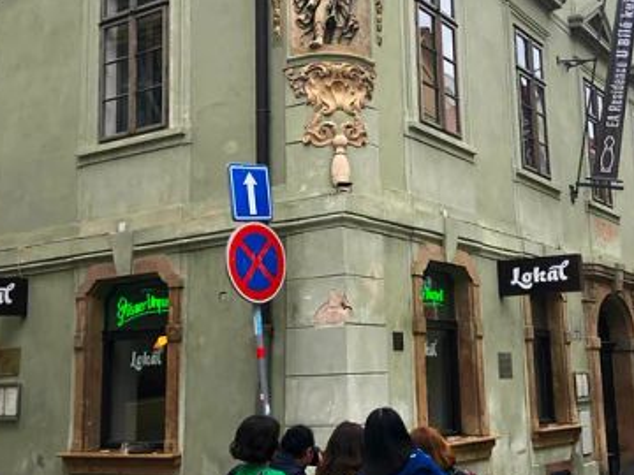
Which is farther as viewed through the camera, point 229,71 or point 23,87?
point 23,87

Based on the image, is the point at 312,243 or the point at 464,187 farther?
the point at 464,187

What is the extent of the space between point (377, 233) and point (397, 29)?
255cm

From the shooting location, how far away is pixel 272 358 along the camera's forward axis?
10453mm

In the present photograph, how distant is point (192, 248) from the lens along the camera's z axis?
36.6ft

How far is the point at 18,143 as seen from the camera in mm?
13203

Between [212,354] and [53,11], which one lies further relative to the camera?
[53,11]

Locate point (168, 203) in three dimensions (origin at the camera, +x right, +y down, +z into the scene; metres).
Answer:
(-1.69, -0.40, 11.49)

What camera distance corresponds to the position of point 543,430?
1368 centimetres

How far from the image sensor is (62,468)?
1191cm

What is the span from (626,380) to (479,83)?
273 inches

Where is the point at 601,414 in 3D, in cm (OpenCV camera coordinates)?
(451, 280, 1582)

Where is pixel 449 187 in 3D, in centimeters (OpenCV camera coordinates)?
(166, -63, 1234)

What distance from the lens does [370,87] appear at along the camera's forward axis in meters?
10.7

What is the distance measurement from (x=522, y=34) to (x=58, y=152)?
7.06 metres

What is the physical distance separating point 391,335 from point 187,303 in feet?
7.49

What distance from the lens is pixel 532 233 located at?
569 inches

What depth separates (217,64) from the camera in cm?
1125

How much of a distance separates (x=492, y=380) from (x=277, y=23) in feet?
17.3

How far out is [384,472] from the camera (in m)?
4.50

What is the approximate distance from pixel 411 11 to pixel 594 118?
22.0 feet
